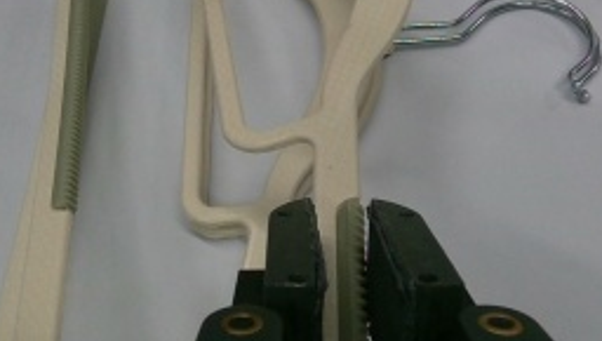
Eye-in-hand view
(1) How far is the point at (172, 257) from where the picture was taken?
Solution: 6.4 in
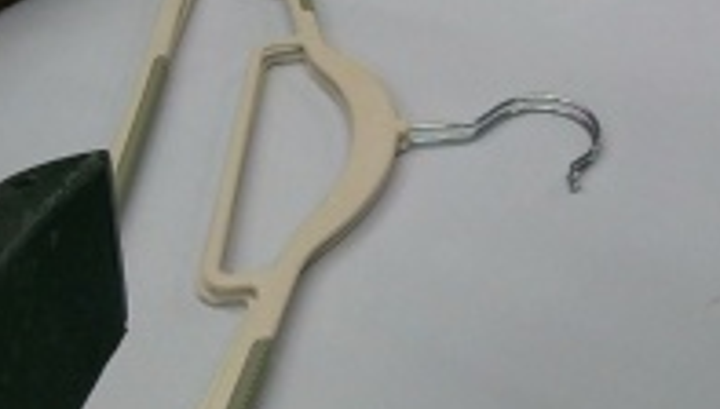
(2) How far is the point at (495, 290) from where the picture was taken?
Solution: 10.6 in
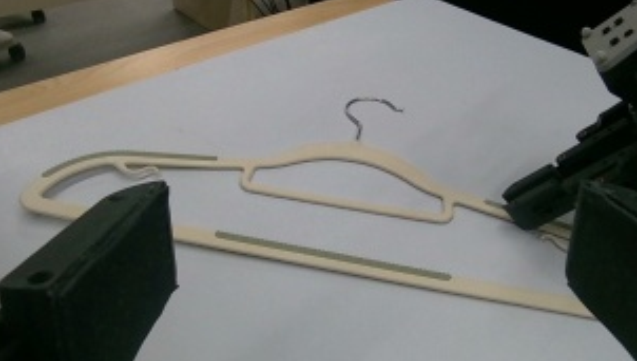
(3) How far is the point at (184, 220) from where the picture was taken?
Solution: 12.1 in
